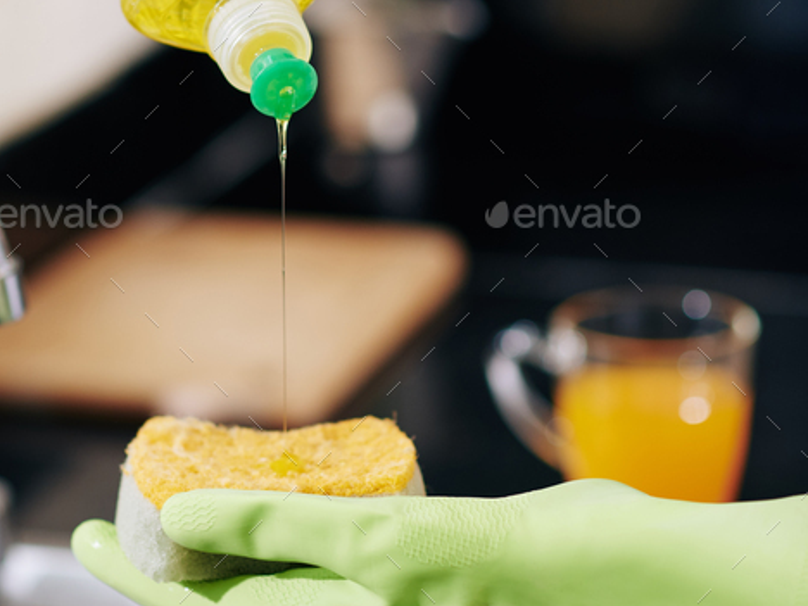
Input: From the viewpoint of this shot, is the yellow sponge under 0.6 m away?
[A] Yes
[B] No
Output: B
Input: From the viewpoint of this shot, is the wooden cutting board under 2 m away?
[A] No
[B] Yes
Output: B
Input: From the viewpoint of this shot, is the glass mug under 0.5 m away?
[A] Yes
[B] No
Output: B
